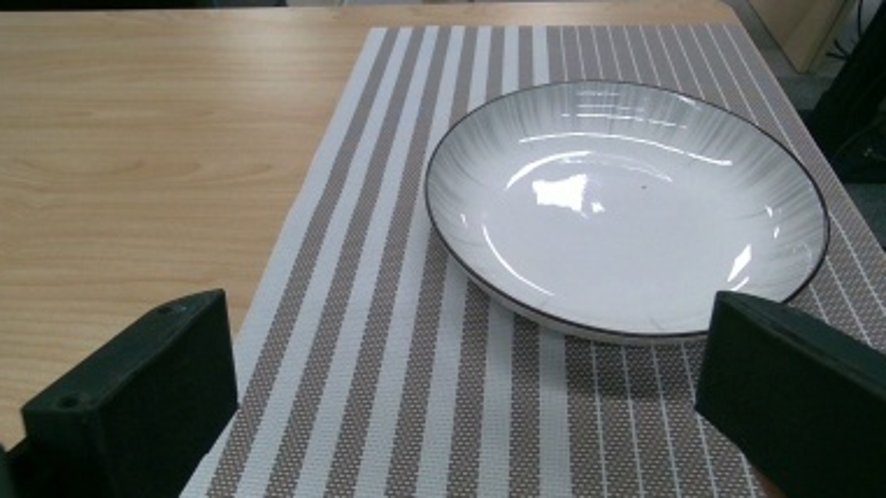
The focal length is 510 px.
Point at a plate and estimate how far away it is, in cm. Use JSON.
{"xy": [626, 208], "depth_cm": 26.7}
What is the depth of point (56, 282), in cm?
27.0
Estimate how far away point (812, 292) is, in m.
0.233
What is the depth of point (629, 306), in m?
0.229
